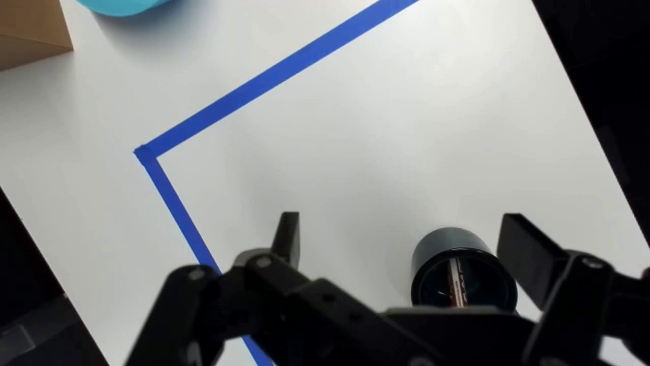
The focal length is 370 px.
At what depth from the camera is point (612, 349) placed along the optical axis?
0.443 m

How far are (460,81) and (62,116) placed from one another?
54.5 centimetres

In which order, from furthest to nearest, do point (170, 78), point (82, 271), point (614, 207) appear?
point (82, 271), point (170, 78), point (614, 207)

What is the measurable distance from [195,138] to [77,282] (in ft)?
1.027

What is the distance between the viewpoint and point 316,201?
484mm

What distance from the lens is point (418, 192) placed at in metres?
0.456

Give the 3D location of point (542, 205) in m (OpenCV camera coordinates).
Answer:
(0.248, 0.024, 0.431)

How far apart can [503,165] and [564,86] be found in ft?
0.343

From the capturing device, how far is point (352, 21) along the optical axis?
43.7 cm

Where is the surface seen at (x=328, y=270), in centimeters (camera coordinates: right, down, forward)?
(0.2, 11.4, 49.6)

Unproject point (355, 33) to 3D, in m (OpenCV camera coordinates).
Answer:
(0.033, -0.178, 0.439)

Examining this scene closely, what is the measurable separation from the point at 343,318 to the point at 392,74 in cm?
39.6

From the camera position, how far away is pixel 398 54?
434mm

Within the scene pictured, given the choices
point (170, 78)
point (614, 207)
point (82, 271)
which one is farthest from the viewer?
point (82, 271)

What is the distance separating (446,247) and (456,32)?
239 millimetres

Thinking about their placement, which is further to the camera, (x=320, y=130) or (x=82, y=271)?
(x=82, y=271)

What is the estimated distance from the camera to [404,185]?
458 mm

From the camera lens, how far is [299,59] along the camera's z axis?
0.457m

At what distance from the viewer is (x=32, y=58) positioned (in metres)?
0.516

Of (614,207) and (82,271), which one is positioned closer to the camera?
(614,207)

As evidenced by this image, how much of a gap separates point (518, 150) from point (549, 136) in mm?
35

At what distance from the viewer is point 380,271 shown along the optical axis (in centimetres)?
48.2

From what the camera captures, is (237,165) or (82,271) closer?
(237,165)
